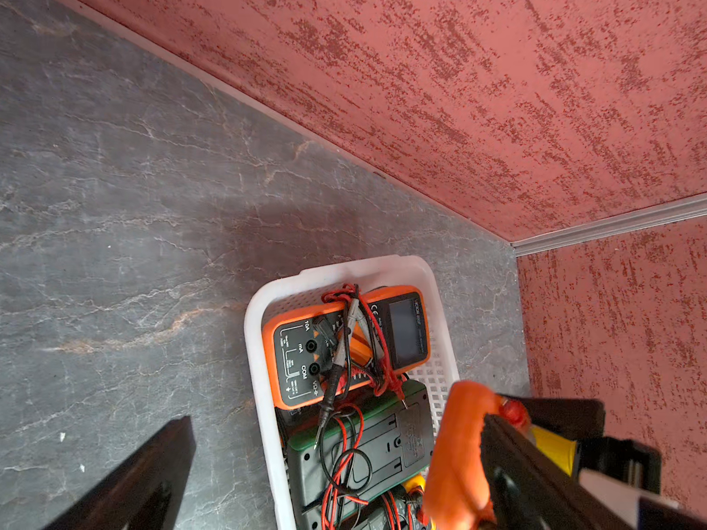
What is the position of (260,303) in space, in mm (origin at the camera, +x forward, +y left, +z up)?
(242, 77, -30)

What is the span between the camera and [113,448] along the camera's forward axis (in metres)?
0.241

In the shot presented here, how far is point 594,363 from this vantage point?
2.413 ft

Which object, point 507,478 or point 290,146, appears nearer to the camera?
point 507,478

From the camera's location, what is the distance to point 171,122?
32.0 centimetres

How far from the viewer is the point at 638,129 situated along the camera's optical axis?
469 millimetres

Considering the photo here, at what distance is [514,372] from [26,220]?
85.5 cm

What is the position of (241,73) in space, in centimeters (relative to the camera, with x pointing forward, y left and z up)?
(38.3, 14.8, 23.7)

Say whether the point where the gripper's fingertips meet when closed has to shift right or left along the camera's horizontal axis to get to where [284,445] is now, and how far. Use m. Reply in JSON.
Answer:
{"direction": "left", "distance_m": 0.059}

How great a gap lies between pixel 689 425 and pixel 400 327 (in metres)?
0.704

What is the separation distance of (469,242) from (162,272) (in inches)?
24.43

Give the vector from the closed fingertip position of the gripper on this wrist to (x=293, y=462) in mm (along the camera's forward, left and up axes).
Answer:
(163, 47, -111)

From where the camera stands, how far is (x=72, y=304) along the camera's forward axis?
0.786 feet

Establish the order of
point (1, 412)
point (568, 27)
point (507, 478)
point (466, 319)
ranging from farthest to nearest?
point (466, 319), point (568, 27), point (1, 412), point (507, 478)

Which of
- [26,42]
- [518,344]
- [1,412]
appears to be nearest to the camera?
[1,412]

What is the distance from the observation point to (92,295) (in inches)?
9.81

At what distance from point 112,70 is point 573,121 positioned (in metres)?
0.591

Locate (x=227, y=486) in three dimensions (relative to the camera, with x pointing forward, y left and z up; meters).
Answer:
(0.292, 0.127, -0.208)

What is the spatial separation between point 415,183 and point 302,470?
0.514 metres

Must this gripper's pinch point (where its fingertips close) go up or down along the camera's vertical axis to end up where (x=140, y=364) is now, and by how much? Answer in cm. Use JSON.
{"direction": "down", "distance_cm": 3.6}

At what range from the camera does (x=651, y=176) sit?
58.1 cm

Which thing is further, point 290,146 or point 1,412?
point 290,146

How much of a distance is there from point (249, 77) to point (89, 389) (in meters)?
0.376

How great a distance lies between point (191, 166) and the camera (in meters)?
0.326

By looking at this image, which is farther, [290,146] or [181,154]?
[290,146]

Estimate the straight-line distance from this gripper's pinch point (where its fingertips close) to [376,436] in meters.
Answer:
0.239

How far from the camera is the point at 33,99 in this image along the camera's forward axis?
24.6 cm
